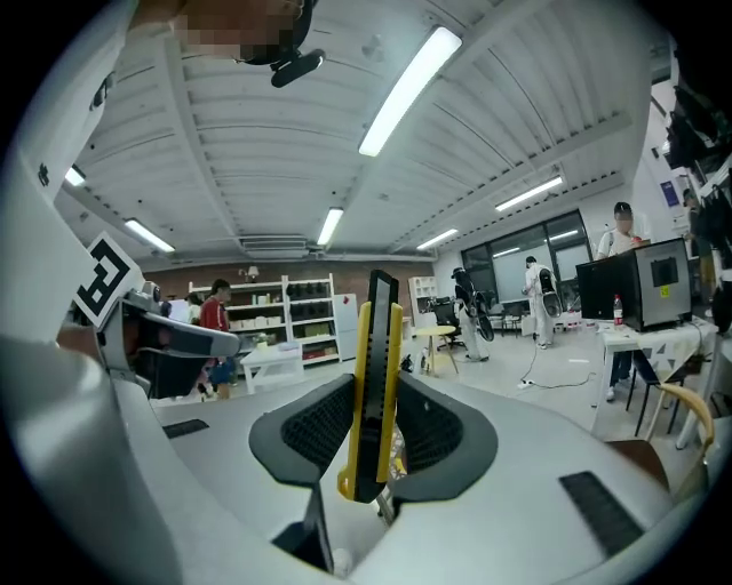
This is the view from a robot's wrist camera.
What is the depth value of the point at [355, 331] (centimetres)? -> 389
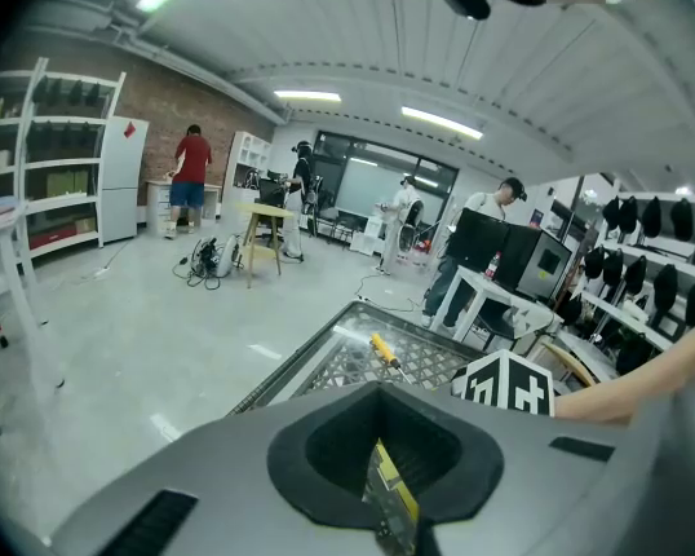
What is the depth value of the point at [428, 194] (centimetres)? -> 400
